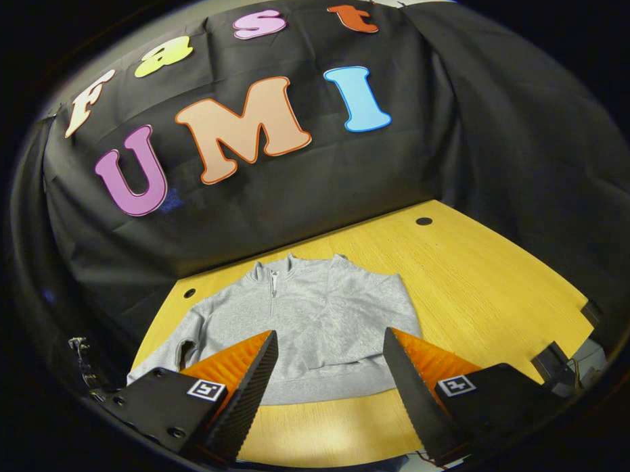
<question>So how far away from us is point x=444, y=335 in this picture? Give it in cm.</question>
<answer>Estimated at 28.7 cm.</answer>
<question>Has point x=266, y=104 got more than 80 cm of space between it and the camera?</question>
<answer>No</answer>
<question>please estimate depth for point x=153, y=174
Give it in cm.</question>
<answer>52.8 cm from the camera.</answer>
